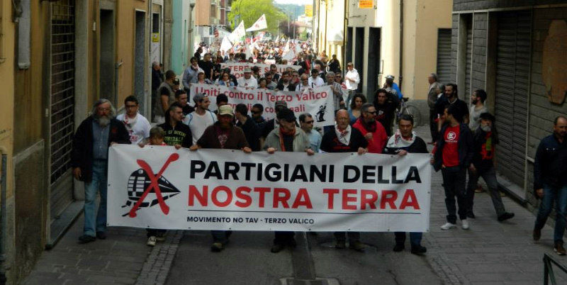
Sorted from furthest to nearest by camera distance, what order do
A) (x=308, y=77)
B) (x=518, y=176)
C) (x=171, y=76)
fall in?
(x=308, y=77) > (x=171, y=76) > (x=518, y=176)

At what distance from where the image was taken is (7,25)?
27.0 ft

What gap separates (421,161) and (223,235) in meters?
2.46

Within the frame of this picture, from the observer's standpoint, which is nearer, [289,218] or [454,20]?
[289,218]

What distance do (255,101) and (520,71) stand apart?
18.4 ft

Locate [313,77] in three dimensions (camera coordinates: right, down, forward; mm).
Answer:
(754, -1623, 23312)

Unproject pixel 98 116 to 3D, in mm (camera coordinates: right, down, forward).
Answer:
(-2115, -296, 10672)

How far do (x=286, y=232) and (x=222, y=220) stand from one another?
895 mm

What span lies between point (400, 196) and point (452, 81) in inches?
405

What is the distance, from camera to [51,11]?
33.8ft

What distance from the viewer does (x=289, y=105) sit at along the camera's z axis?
1867 cm

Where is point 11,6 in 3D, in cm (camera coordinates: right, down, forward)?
(-246, -123, 844)

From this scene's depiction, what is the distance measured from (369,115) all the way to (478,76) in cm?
671

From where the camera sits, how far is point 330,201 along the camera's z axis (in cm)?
1045

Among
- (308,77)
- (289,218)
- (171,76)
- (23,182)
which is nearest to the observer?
(23,182)

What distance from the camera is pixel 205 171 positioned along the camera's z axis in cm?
1038

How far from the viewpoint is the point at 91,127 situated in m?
10.7

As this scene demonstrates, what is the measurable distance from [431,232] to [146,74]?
12.1 metres

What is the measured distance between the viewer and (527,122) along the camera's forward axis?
13.9 metres

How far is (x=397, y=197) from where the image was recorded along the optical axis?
34.2ft

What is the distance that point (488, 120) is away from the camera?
43.3ft

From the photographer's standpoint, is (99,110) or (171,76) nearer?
(99,110)

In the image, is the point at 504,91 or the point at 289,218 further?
the point at 504,91
